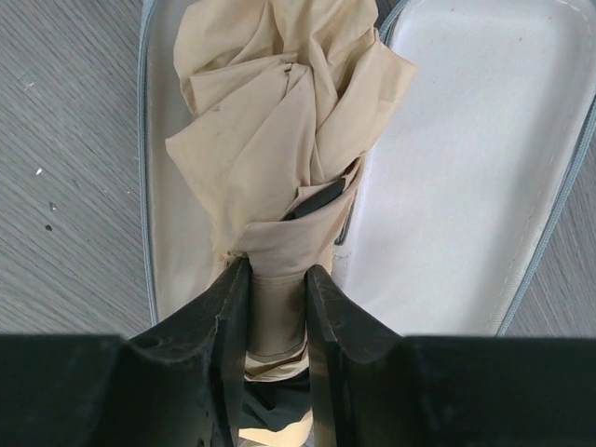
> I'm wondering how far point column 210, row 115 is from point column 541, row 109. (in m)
0.172m
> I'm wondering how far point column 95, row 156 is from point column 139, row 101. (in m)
0.029m
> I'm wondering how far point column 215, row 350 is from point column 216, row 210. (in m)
0.061m
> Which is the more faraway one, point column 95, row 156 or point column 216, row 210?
Point column 95, row 156
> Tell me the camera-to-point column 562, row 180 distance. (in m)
0.228m
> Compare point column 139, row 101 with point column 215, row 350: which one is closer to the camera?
Point column 215, row 350
